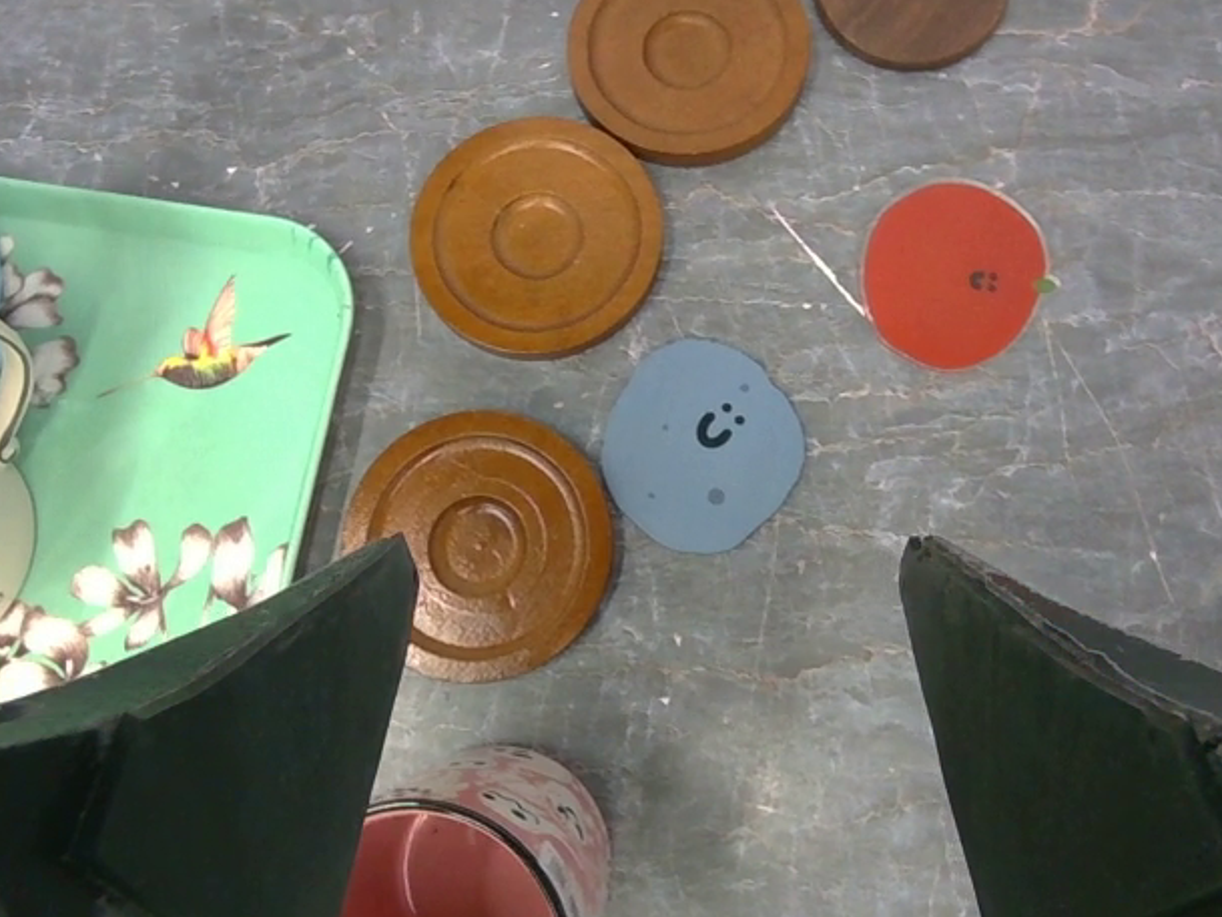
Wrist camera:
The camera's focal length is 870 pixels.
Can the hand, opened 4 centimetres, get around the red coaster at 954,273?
No
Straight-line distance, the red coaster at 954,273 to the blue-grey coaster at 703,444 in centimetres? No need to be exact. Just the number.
13
